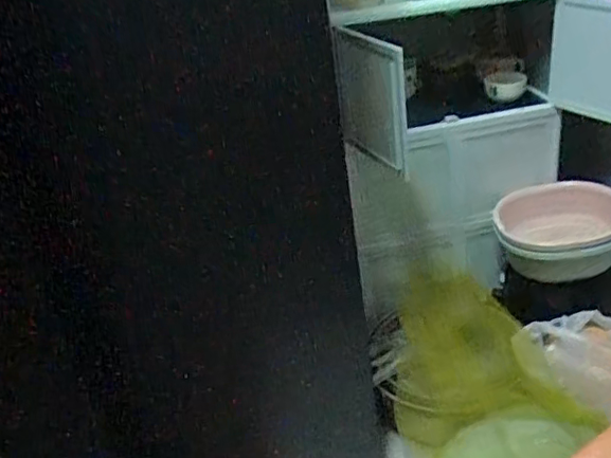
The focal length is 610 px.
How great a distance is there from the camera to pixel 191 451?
1.313 meters

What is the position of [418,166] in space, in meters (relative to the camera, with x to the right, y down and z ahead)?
(0.267, -0.147, 1.419)

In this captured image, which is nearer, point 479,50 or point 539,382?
point 539,382

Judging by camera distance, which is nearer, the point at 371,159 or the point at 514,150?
the point at 371,159

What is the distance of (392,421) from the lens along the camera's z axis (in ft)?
4.560

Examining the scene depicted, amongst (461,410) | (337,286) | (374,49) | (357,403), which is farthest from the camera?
(337,286)

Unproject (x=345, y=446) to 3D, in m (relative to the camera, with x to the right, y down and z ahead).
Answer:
(0.092, 0.496, 1.374)

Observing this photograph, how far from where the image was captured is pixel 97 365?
1.217m

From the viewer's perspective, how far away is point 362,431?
138.0 centimetres

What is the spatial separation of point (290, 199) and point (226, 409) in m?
0.486

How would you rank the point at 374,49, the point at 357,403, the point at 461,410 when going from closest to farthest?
1. the point at 374,49
2. the point at 461,410
3. the point at 357,403

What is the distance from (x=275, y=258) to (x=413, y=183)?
37.2 centimetres

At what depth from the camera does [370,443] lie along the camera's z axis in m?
1.379

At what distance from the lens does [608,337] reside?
128.1 cm

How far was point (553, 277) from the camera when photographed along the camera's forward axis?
4.649 feet

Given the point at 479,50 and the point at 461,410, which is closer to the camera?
the point at 461,410

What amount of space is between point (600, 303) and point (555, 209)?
0.846 ft

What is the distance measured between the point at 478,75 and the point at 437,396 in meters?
0.784

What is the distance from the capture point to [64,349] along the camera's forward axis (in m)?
1.180

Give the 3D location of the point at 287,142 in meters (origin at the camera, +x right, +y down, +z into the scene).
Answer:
(-0.033, -0.172, 1.225)

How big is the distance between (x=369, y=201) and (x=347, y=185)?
0.254 feet

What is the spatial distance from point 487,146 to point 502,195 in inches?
5.38

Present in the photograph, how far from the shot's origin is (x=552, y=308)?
4.560 ft
